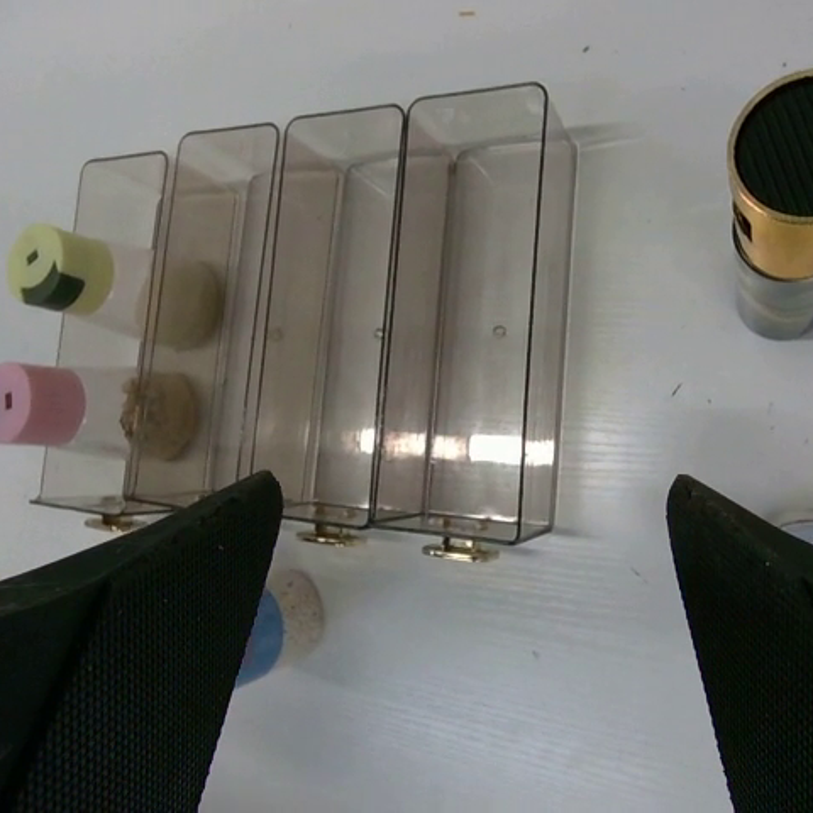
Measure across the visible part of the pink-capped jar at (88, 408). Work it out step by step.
True span ≈ 5.1 cm
Opposite edges: (86, 453), (90, 368)
Span in the image = √((90 − 86)² + (453 − 368)²) = 85 px
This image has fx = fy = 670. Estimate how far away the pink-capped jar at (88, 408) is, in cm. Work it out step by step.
Depth = focal length × true span / span in the image = 670 × 5.1 / 85 = 40.2 cm
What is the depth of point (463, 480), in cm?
38.3
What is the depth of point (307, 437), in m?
0.42
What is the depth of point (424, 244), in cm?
40.7
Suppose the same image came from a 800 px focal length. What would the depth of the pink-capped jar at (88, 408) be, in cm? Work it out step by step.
Depth = focal length × true span / span in the image = 800 × 5.1 / 85 = 48.0 cm
